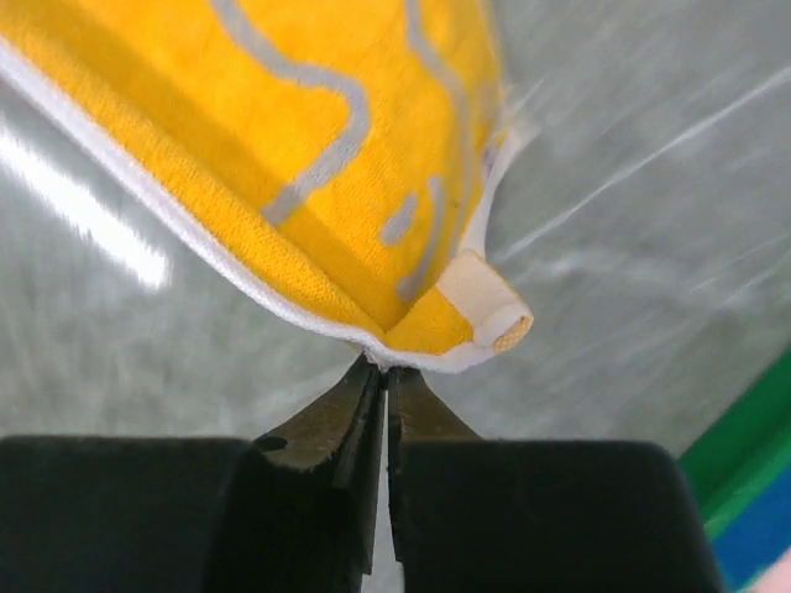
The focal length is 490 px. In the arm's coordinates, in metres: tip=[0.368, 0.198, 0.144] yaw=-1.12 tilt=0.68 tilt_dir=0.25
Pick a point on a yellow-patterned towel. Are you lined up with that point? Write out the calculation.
Yellow-patterned towel: pixel (325, 145)
Going straight down, the gripper lands at: (362, 275)
Gap right in the picture: about -0.018 m
Gap up in the picture: about 0.070 m
Picture right, in the arm's axes = (cos(yaw), sin(yaw)) = (cos(-1.12), sin(-1.12)) = (0.436, -0.900)
Picture up, in the arm's axes = (-sin(yaw), cos(yaw)) = (0.900, 0.436)
Move = gap right * picture right + gap up * picture up = -0.018 * (0.436, -0.900) + 0.070 * (0.900, 0.436) = (0.055, 0.047) m
New position = tip + move = (0.368, 0.198) + (0.055, 0.047) = (0.423, 0.245) m
Length of the move = sqrt(0.055^2 + 0.047^2) = 0.072 m
Lined up (within 0.02 m)? 0.072 >= 0.02, so no
